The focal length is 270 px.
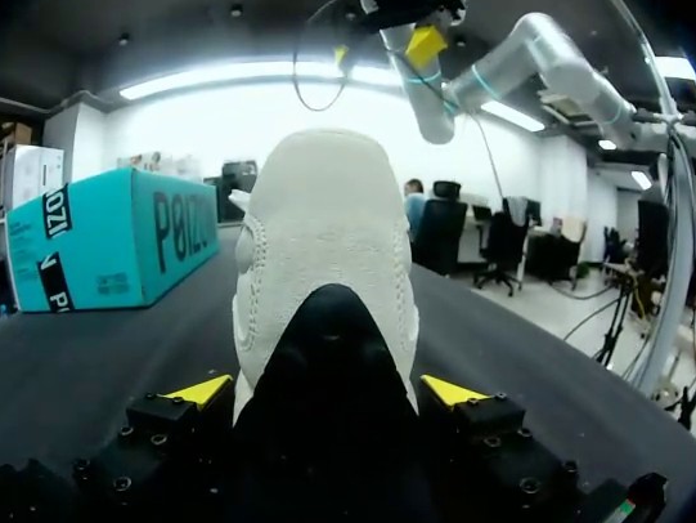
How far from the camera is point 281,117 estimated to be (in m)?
2.82

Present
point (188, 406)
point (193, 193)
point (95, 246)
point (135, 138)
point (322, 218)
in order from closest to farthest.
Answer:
1. point (188, 406)
2. point (322, 218)
3. point (95, 246)
4. point (193, 193)
5. point (135, 138)

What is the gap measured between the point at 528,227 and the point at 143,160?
4559mm

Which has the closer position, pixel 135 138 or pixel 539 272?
pixel 135 138

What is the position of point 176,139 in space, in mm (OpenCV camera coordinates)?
(-2018, -1535, 2580)

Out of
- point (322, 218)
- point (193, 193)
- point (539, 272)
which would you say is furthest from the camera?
point (539, 272)

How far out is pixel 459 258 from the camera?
367.8 cm

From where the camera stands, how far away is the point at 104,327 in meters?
0.18

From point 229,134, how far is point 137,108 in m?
1.51

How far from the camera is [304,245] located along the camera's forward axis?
0.08 meters

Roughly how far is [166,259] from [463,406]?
1.174ft

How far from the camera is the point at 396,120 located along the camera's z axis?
3156 mm

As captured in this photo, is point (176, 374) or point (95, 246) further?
point (95, 246)

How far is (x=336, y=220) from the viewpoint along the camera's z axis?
0.280 feet

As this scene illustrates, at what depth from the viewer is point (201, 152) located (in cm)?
268.7

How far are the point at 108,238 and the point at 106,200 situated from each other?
43 mm

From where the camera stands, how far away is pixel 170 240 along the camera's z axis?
1.027 feet

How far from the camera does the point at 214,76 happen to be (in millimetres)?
2292

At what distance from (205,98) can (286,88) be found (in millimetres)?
1003

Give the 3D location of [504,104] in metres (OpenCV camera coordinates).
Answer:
(2.235, -2.238, 2.897)

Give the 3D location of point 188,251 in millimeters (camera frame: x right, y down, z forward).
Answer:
(-257, -20, 386)

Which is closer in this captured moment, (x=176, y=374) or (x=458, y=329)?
(x=176, y=374)

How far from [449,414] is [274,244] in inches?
3.03
